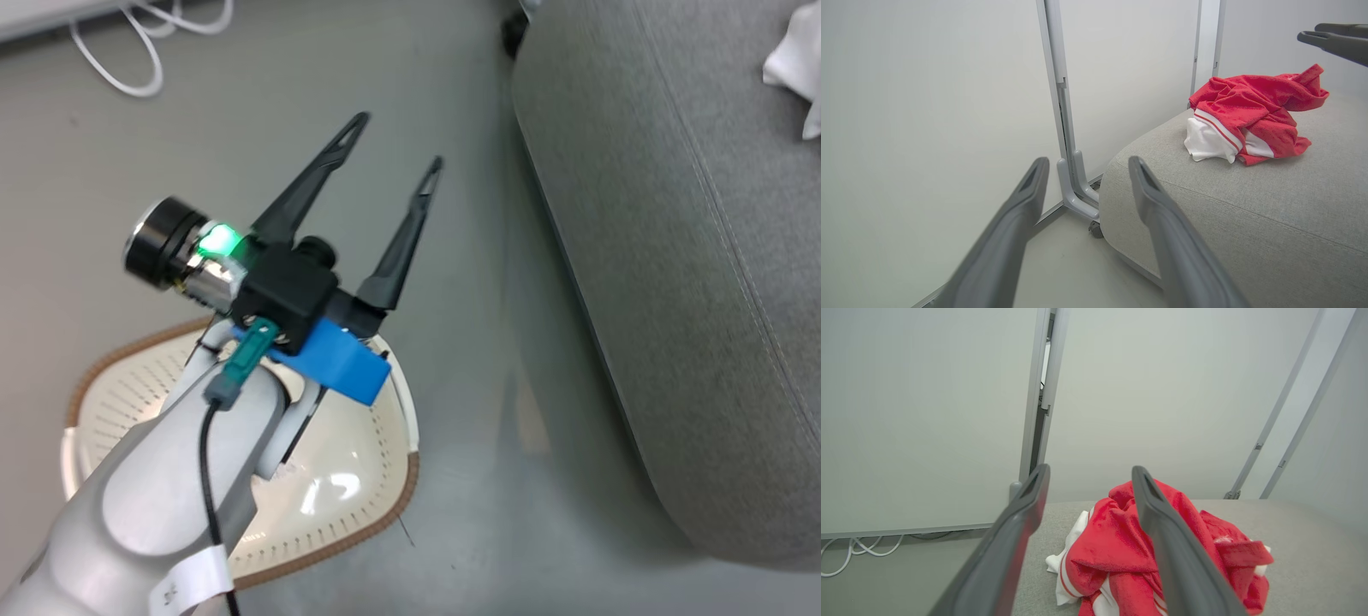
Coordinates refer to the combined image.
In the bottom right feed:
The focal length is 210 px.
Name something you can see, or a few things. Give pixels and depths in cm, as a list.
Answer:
- clothing [1120, 552]: 22.0 cm

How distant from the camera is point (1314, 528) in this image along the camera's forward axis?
21.97 inches

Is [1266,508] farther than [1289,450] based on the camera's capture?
No

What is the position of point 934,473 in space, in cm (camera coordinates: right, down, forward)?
(-44.5, 3.5, 57.4)

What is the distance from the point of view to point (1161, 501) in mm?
86

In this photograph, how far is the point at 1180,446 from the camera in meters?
0.892

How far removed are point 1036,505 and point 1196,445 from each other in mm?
975

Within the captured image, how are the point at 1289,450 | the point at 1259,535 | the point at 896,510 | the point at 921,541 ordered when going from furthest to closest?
1. the point at 1289,450
2. the point at 921,541
3. the point at 896,510
4. the point at 1259,535

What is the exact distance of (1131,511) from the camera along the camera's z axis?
9.26 inches

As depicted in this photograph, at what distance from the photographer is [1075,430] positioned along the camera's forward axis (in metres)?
0.685

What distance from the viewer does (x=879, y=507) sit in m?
0.552

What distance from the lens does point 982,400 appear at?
21.53 inches

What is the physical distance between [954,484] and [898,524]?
200mm

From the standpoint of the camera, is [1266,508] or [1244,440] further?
[1244,440]

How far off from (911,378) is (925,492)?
0.309 metres

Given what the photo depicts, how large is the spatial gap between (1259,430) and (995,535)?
1.332 m

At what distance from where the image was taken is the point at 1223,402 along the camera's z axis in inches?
34.16

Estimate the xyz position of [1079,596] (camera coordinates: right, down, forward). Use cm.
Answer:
(-1.5, 14.8, 22.5)
